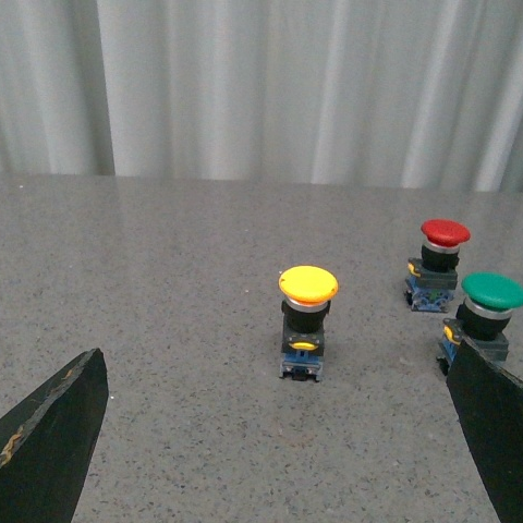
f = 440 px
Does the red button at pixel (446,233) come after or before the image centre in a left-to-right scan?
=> After.
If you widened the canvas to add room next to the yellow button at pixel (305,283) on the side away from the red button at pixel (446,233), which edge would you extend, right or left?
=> Left.
